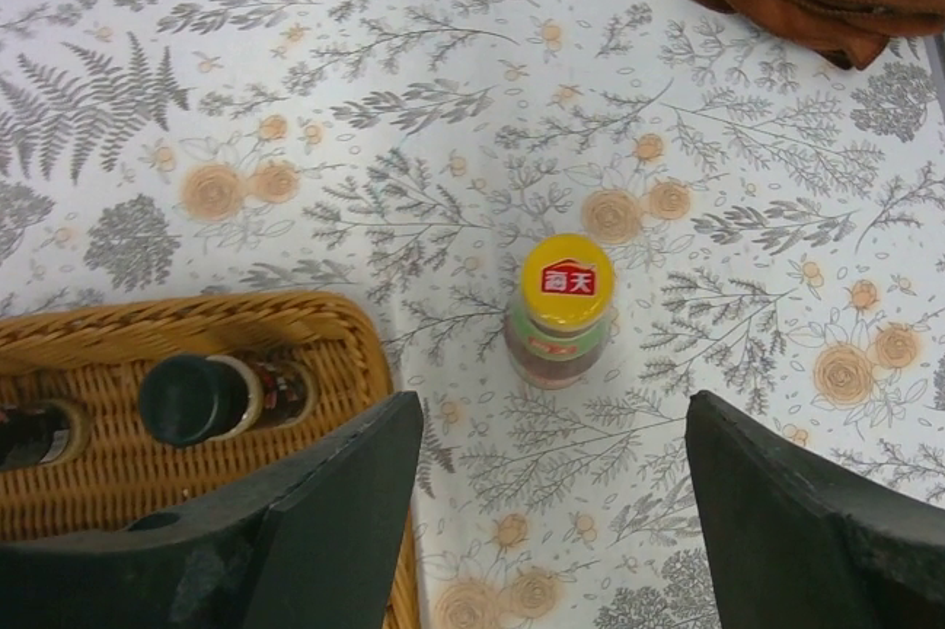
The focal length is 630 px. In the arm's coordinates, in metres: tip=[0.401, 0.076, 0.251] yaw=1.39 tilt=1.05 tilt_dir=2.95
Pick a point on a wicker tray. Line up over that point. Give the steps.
Wicker tray: pixel (82, 354)
Where the gripper would land: (543, 426)
Error right in the image ≈ -0.266 m
Error up in the image ≈ 0.040 m
Image right, in the arm's axes = (cos(yaw), sin(yaw)) = (cos(1.39), sin(1.39)) = (0.180, 0.984)
Image up, in the arm's axes = (-sin(yaw), cos(yaw)) = (-0.984, 0.180)
Move = error right * image right + error up * image up = -0.266 * (0.180, 0.984) + 0.040 * (-0.984, 0.180) = (-0.087, -0.255) m
Target = tip + move = (0.401, 0.076) + (-0.087, -0.255) = (0.314, -0.179) m
Distance to move = sqrt((-0.087)^2 + (-0.255)^2) = 0.269 m
Lined up to begin with (within 0.02 m)? 0.269 >= 0.02, so no
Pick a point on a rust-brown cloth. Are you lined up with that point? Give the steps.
Rust-brown cloth: pixel (836, 9)
Where the gripper would land: (543, 426)
Error right in the image ≈ 0.196 m
Error up in the image ≈ 0.276 m
Image right, in the arm's axes = (cos(yaw), sin(yaw)) = (cos(1.39), sin(1.39)) = (0.180, 0.984)
Image up, in the arm's axes = (-sin(yaw), cos(yaw)) = (-0.984, 0.180)
Move = error right * image right + error up * image up = 0.196 * (0.180, 0.984) + 0.276 * (-0.984, 0.180) = (-0.236, 0.243) m
Target = tip + move = (0.401, 0.076) + (-0.236, 0.243) = (0.165, 0.319) m
Distance to move = sqrt((-0.236)^2 + 0.243^2) = 0.339 m
Lined up (within 0.02 m)? 0.339 >= 0.02, so no
